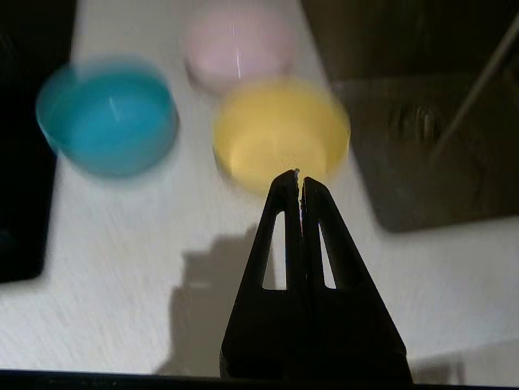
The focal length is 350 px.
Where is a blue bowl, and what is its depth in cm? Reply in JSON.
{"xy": [107, 122], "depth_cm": 36.7}
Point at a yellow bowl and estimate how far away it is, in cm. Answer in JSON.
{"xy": [280, 130], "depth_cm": 37.2}
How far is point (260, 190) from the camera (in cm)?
33.0
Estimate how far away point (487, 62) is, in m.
0.71
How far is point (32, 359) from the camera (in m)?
0.27
